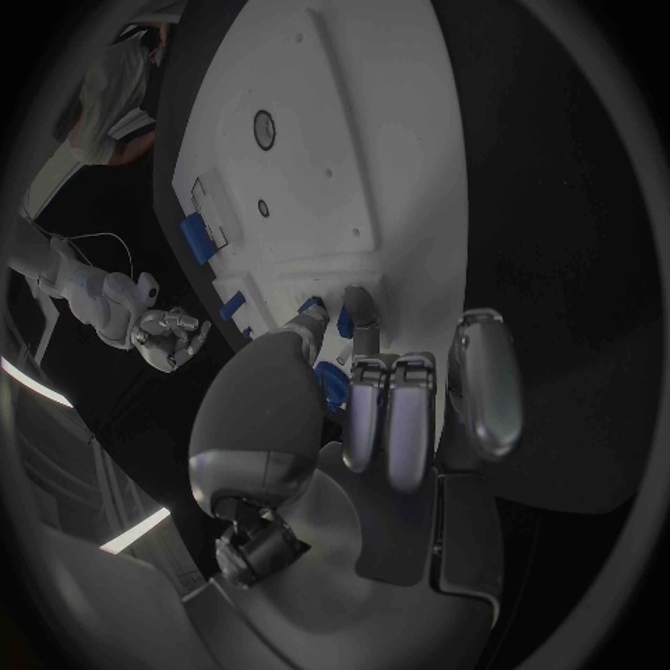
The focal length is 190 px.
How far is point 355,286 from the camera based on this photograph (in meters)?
0.13

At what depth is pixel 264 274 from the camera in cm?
20.2

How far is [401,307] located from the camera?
126 millimetres

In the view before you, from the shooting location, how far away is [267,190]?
0.12m

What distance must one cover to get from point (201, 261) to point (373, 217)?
0.25 metres

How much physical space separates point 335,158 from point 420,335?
4.20 inches

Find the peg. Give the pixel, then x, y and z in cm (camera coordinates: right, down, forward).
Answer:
[341, 318], at (0.2, -0.9, 13.4)

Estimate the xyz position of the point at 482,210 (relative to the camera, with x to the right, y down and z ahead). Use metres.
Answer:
(0.066, -0.046, 0.065)

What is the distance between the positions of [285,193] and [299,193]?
0.01 m

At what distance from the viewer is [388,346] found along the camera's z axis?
149 millimetres

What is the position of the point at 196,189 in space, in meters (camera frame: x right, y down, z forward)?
(-0.155, -0.128, 0.147)

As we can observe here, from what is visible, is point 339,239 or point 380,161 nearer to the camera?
point 380,161

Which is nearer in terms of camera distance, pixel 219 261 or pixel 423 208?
pixel 423 208

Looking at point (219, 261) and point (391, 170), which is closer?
point (391, 170)

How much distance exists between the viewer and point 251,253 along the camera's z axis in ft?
0.63

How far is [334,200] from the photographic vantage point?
0.10 metres

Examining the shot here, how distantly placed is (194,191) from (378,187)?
204mm

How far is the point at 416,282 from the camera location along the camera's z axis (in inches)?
4.26
